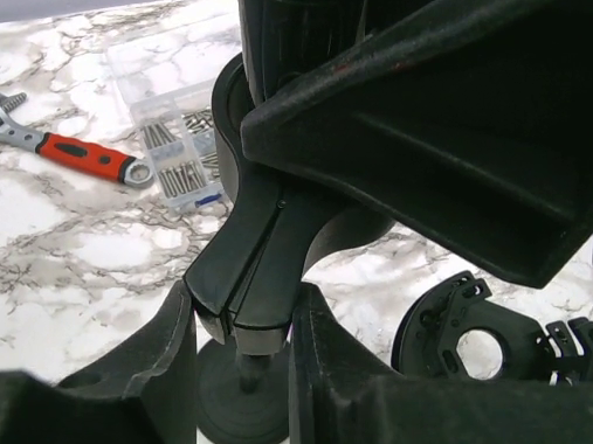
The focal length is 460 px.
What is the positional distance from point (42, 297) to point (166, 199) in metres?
0.16

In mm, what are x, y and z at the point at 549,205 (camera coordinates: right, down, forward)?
(48, -3, 89)

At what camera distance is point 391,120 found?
0.330 ft

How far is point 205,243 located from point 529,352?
312 millimetres

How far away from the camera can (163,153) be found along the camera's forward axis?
0.51 m

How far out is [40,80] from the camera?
0.55 metres

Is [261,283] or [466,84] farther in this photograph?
[261,283]

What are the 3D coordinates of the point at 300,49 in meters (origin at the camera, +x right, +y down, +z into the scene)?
(0.001, -0.040, 0.109)

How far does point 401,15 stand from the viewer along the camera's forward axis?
4.89 inches

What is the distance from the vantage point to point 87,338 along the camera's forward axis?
42.0 cm

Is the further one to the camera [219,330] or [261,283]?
[261,283]

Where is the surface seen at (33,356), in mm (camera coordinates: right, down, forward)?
(-245, 126, 408)

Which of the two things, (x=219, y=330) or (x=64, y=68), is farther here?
(x=64, y=68)

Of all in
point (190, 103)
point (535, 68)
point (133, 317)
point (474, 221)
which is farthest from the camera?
point (190, 103)

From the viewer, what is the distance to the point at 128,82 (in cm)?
55.9

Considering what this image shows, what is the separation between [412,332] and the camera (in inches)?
9.75

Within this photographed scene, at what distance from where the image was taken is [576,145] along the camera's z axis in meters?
0.09

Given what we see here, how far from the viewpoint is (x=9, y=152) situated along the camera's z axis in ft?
1.64

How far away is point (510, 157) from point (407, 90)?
0.96 inches

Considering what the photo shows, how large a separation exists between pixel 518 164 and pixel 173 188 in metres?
0.44

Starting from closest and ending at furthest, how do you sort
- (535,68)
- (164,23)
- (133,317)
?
(535,68), (133,317), (164,23)

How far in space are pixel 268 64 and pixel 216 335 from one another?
6.7cm

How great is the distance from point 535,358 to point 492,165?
22.4 centimetres
